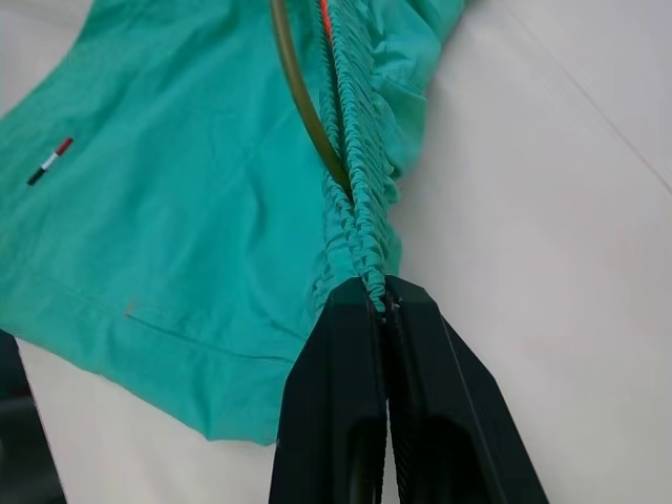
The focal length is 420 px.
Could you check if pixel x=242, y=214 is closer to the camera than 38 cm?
Yes.
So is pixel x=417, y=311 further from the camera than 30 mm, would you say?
Yes.
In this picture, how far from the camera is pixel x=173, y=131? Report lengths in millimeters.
225 mm.
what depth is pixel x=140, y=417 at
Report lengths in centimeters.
18.2 cm.
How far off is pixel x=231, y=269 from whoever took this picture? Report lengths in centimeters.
20.2 cm.
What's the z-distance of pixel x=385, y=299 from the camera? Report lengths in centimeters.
8.3 cm.
